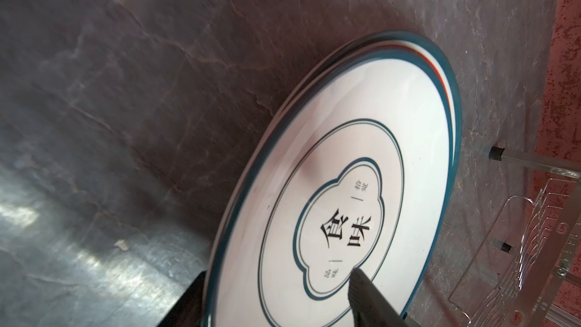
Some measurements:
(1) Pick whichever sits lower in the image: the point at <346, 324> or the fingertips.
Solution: In the image, the point at <346, 324> appears lower than the fingertips.
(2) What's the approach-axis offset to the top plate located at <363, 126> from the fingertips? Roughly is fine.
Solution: 2 in more.
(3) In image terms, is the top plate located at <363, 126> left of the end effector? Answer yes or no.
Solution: no
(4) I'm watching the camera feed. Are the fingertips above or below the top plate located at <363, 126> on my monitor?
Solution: In the camera image, the fingertips are below the top plate located at <363, 126>.
